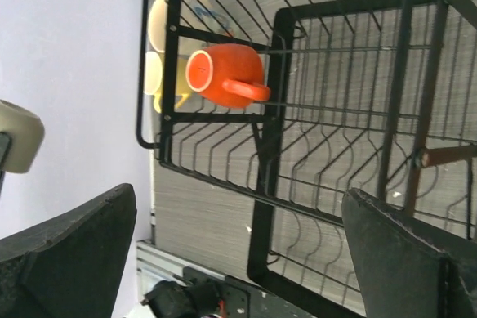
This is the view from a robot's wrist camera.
Compute the offset of the orange mug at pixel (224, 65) from the fingertips (where they meet when closed) in the camera frame, x right, y down, z forward, in centimetres. (-1.6, -9.6, 17.1)
